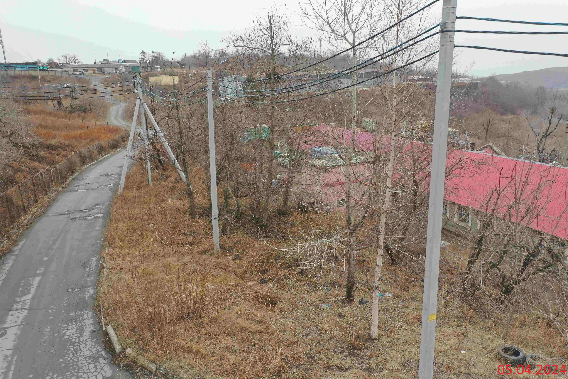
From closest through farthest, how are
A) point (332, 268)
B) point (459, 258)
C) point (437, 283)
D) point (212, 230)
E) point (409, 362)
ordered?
1. point (437, 283)
2. point (409, 362)
3. point (459, 258)
4. point (332, 268)
5. point (212, 230)

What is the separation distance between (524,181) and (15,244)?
1616 cm

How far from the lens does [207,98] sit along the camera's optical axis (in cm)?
1134

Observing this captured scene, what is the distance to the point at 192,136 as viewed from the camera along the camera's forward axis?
51.2ft

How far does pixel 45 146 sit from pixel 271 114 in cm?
2487

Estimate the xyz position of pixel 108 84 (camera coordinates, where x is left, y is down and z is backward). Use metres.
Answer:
(32.92, -19.77, -67.88)

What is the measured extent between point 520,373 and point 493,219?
4331 mm

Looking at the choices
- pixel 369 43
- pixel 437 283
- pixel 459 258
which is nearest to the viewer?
pixel 437 283

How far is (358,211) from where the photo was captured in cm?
1106

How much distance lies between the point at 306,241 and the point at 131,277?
693cm

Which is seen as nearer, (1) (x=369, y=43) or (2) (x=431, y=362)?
(2) (x=431, y=362)

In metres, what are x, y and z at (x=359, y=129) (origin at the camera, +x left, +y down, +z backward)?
(-1.98, -1.58, -9.48)

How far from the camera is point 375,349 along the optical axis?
728 cm

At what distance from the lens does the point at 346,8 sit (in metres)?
9.01

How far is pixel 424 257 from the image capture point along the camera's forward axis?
30.2 feet

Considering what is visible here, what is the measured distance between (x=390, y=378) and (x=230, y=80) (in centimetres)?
1263

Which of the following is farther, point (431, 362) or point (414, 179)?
point (414, 179)

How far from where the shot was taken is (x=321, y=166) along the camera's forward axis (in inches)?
473

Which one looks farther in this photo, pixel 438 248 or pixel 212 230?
pixel 212 230

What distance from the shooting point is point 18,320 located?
27.7ft

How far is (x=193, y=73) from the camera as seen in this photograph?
18.3 metres

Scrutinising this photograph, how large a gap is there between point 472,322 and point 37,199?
19.3 meters

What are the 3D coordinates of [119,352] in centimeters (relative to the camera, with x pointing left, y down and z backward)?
(329, 325, -723)
